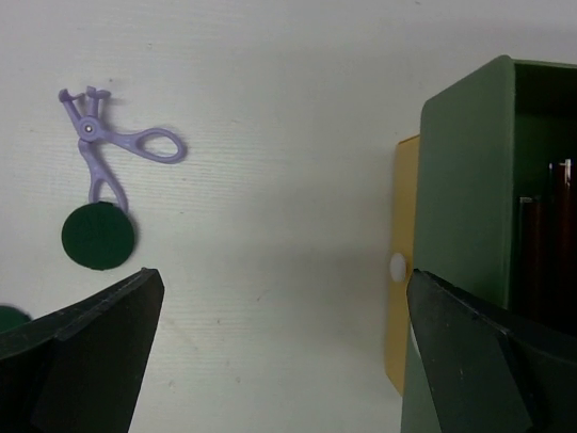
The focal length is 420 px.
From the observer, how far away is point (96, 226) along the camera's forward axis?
1.021ft

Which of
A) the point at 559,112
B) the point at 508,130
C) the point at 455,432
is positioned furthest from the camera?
the point at 559,112

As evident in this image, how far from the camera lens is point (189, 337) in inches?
12.99

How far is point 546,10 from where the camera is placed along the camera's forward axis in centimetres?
33.9

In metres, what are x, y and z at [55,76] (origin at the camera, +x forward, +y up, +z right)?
(0.309, 0.105, -0.174)

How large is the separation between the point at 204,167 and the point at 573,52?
0.31 meters

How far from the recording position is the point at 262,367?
0.34 m

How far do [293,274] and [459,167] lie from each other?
0.19 m

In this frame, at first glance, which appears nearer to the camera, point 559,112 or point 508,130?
point 508,130

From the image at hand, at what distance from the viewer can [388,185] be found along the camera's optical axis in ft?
1.10

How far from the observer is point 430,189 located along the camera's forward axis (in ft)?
0.60

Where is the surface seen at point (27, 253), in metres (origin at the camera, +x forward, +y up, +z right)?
(0.315, -0.028, -0.199)

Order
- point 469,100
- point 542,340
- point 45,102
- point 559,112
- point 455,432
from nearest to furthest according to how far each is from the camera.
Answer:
point 542,340 < point 455,432 < point 469,100 < point 559,112 < point 45,102

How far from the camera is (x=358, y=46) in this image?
1.075 feet

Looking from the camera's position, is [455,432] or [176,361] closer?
[455,432]

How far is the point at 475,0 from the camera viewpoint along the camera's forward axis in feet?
1.09

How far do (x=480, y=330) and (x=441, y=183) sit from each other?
0.308 feet

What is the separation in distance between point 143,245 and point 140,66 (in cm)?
13.6

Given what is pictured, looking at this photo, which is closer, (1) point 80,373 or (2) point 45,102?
(1) point 80,373

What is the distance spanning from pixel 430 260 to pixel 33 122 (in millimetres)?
296

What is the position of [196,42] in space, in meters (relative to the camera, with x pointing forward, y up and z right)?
(0.317, 0.132, -0.069)

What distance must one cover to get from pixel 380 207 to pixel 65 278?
0.25 metres

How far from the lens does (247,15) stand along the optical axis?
1.046ft
